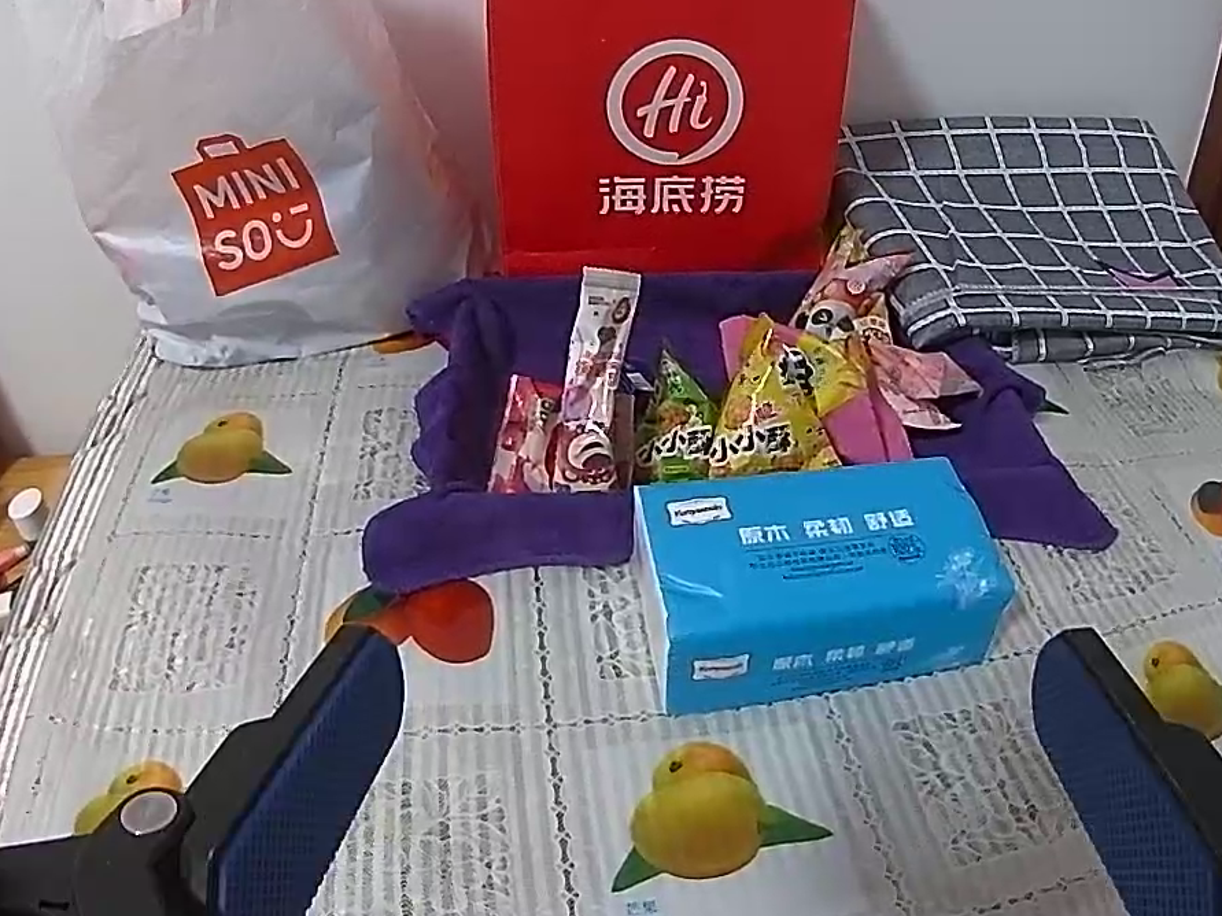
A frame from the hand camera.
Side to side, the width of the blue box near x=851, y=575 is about 0.099 m.
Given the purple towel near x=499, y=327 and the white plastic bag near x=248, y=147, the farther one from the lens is the purple towel.
